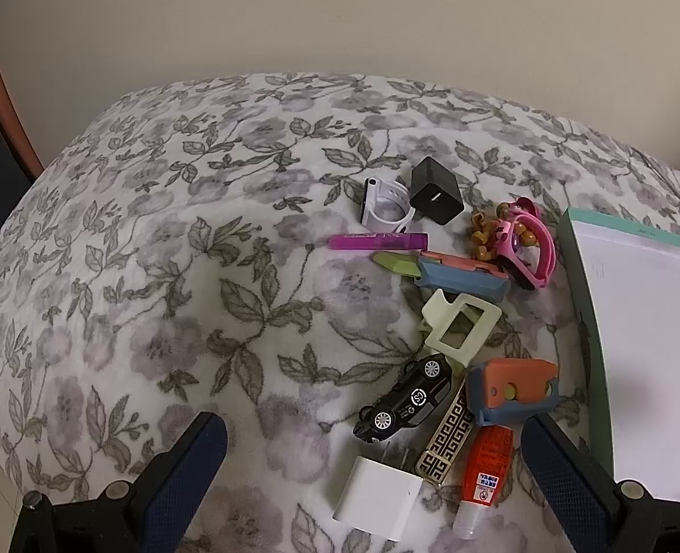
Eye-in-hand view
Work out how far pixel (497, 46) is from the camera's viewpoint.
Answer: 398 mm
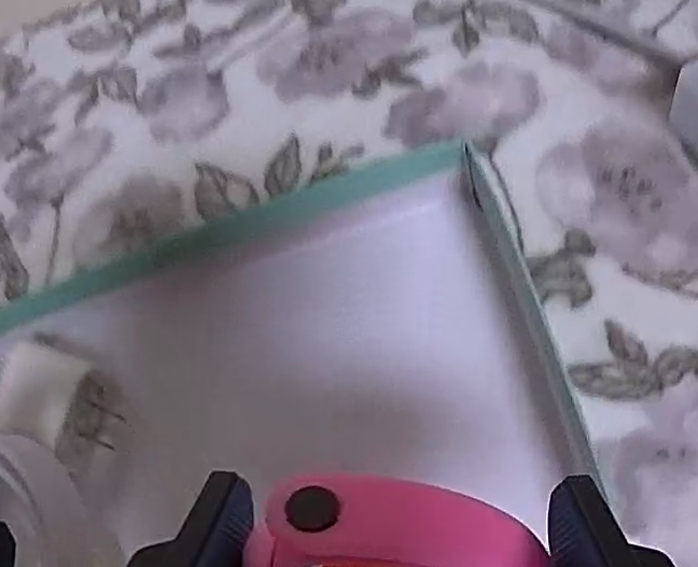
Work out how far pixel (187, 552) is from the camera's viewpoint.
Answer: 91 mm
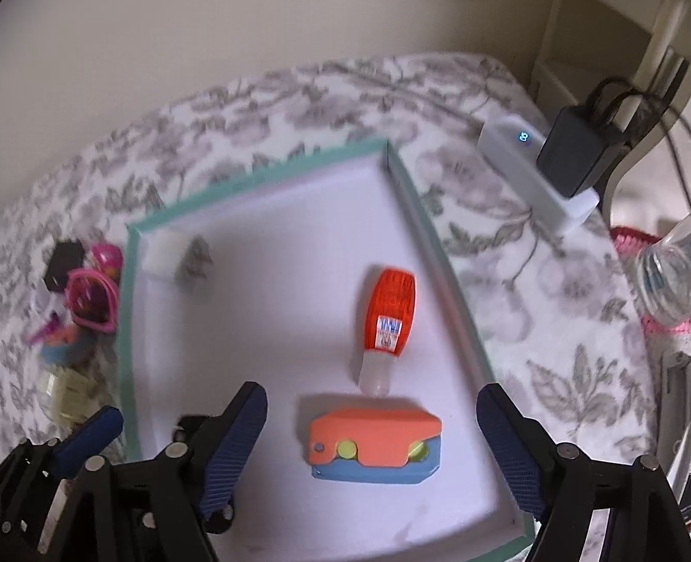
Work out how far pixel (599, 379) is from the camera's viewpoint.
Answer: 160 mm
